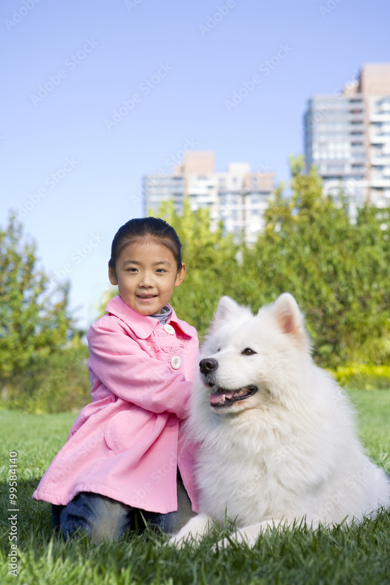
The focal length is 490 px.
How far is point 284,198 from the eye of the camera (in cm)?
2297

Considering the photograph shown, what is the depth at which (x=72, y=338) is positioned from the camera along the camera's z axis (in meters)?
18.5

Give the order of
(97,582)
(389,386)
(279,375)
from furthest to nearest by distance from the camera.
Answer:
(389,386) → (279,375) → (97,582)

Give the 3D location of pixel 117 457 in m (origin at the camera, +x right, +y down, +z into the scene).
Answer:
(-0.42, 0.88, 2.63)

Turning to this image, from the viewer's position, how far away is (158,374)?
107 inches

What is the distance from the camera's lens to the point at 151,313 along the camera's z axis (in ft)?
10.2

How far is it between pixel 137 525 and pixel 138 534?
7 centimetres

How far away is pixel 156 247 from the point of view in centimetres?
301

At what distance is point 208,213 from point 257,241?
5814 mm

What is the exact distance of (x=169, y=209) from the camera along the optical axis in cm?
2373

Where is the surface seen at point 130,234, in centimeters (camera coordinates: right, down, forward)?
(-40, -36, 302)

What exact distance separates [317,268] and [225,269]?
4.40 m

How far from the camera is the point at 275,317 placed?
259 centimetres

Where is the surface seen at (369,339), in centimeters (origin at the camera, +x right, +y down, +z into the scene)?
(426, 113, 1200)

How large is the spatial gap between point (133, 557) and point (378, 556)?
3.44 ft

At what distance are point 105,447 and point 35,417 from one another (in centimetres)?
859

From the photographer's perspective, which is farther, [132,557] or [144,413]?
[144,413]

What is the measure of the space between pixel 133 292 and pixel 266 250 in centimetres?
1071

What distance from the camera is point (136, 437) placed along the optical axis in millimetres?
2715

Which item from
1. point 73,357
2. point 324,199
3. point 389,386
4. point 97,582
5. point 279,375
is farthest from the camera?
point 324,199

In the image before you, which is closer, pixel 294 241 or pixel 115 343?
pixel 115 343

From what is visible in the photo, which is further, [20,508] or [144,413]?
[20,508]

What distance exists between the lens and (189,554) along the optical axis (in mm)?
2143
